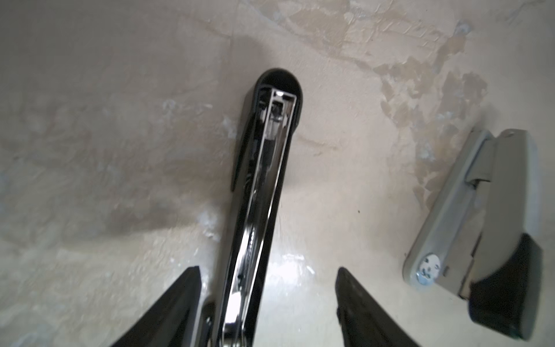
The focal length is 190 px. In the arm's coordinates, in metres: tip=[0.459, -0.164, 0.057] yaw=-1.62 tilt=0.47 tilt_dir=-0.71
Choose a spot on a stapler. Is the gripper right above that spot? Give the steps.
Stapler: at (492, 275)
Going straight down, the gripper lands at: (259, 267)
Error right in the picture: about 0.171 m
Error up in the picture: about -0.028 m
Picture right, in the arm's axes = (cos(yaw), sin(yaw)) = (cos(-1.62), sin(-1.62)) = (-0.049, -0.999)
Picture up, in the arm's axes = (-sin(yaw), cos(yaw)) = (0.999, -0.049)
Move = error right * picture right + error up * picture up = 0.171 * (-0.049, -0.999) + (-0.028) * (0.999, -0.049) = (-0.036, -0.169) m
Goal = tip + move = (0.459, -0.164) + (-0.036, -0.169) = (0.423, -0.333) m
Distance to move = sqrt((-0.036)^2 + (-0.169)^2) = 0.173 m
Lined up (within 0.02 m)? 0.173 >= 0.02, so no
